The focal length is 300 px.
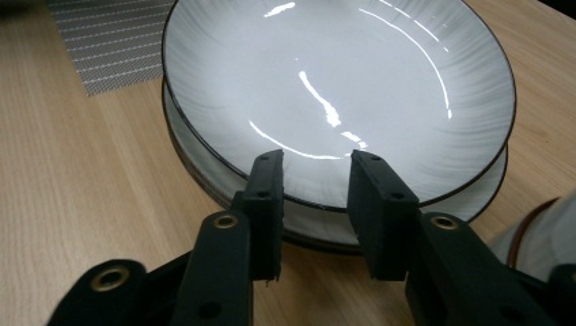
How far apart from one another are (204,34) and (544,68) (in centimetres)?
31.5

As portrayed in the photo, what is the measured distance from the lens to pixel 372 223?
0.08m

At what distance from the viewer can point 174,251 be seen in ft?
0.44

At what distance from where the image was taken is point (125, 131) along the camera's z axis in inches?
6.71

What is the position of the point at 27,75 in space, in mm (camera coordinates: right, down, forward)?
(-164, -55, 186)

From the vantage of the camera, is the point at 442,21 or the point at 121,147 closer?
the point at 121,147

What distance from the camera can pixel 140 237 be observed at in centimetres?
13.6

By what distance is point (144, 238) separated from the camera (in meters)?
0.14

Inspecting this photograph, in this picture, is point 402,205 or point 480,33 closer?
point 402,205

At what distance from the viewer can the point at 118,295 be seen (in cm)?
5.2

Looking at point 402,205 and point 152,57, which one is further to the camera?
point 152,57

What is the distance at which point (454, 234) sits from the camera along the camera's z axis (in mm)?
64

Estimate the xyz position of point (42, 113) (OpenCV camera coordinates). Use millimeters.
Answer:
(-142, -28, 170)

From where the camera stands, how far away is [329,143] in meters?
0.18

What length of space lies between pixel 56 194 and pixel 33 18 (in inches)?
6.54

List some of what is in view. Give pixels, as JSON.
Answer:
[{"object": "top plate", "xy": [340, 82]}]

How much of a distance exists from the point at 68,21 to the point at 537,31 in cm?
46.1

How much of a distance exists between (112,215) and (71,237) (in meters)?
0.02
